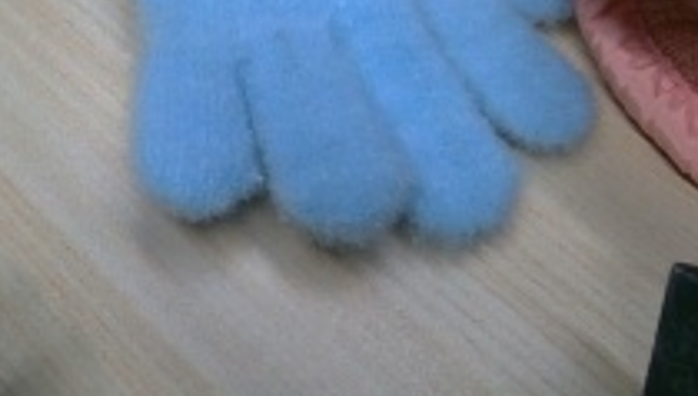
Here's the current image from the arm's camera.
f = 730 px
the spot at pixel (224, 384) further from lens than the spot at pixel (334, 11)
no

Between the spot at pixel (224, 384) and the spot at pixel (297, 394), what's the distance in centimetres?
1.0

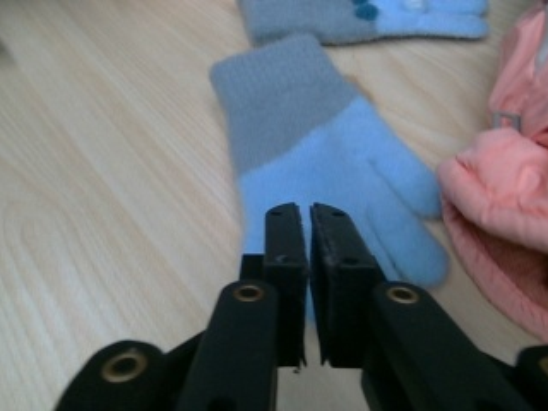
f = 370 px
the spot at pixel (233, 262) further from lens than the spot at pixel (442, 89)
no

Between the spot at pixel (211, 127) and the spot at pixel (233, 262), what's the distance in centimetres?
6.9

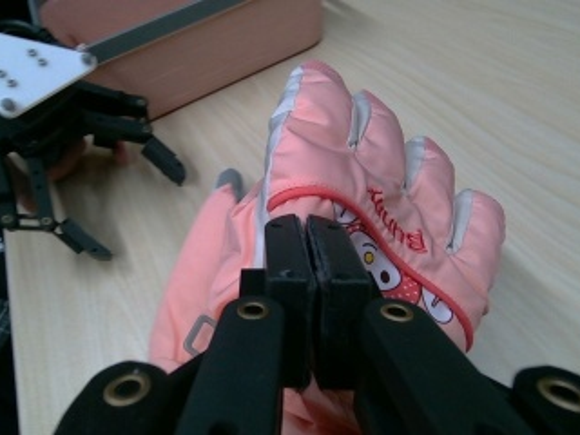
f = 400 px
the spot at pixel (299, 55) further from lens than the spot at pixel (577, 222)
yes

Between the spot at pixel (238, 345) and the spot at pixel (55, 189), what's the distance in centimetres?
35.1

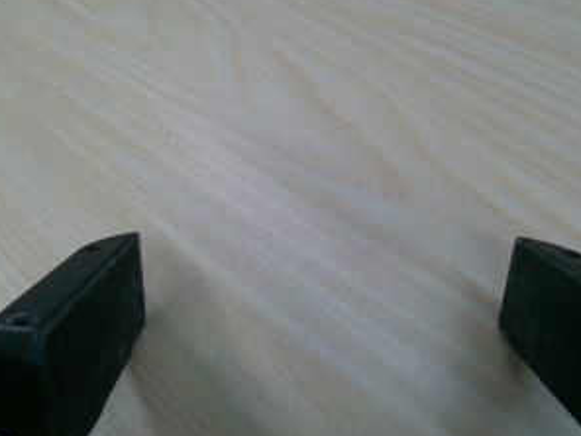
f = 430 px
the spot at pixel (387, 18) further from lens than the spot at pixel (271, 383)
yes

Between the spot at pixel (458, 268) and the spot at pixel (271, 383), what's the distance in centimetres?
5.5

